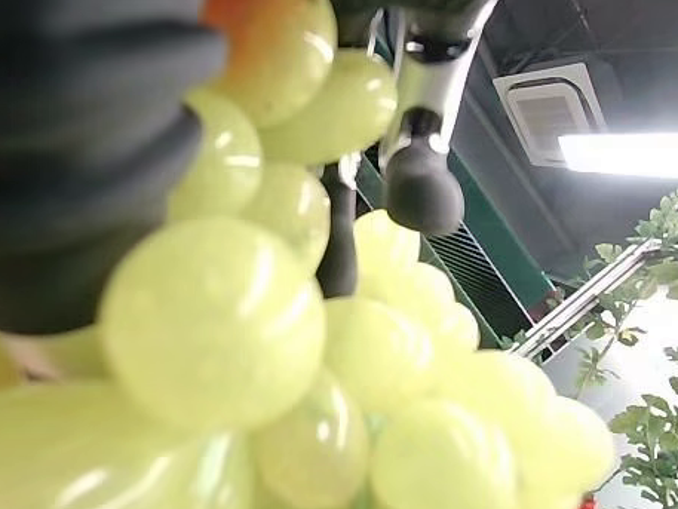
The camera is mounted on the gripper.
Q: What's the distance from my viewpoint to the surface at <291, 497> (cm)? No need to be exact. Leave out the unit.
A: 8
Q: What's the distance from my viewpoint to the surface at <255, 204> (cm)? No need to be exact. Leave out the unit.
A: 9
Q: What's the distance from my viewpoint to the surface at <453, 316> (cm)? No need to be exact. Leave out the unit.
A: 13
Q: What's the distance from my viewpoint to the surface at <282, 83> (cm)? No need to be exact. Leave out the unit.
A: 8
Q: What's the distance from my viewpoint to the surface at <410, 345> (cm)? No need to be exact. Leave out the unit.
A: 9
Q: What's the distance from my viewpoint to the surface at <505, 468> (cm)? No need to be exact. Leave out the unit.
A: 8
